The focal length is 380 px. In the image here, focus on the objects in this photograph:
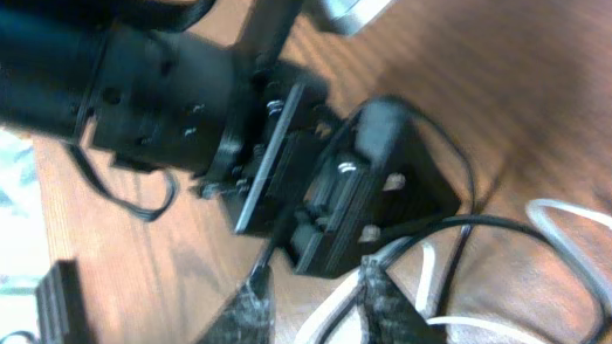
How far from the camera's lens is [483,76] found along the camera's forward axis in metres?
0.24

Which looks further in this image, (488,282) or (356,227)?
(488,282)

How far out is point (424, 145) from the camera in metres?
0.14

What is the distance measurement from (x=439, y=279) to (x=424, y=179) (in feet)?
0.36

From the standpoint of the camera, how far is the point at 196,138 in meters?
0.14

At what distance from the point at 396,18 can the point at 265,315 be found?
273 mm

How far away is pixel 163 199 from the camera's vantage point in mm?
414

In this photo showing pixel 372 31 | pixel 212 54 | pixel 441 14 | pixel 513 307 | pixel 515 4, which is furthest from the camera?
pixel 372 31

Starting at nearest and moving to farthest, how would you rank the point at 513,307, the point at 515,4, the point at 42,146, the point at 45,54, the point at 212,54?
the point at 45,54 → the point at 212,54 → the point at 513,307 → the point at 515,4 → the point at 42,146

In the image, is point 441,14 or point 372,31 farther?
point 372,31

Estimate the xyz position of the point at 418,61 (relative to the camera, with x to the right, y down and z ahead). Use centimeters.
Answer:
(8.2, -8.1, 27.5)

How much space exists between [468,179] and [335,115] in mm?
138

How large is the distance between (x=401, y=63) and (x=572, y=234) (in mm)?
158

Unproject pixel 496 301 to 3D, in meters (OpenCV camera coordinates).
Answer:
(0.106, 0.072, 0.209)

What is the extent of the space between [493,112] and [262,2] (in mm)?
160

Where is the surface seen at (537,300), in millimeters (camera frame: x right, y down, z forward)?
(122, 67, 199)

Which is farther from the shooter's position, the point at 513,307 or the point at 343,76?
the point at 343,76

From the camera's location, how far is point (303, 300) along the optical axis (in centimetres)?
28.0

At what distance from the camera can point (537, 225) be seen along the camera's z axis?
20.7 centimetres

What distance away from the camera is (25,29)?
110 millimetres

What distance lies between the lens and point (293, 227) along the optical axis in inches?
5.46

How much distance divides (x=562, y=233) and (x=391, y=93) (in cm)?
14.3

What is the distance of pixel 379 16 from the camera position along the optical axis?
12.08 inches
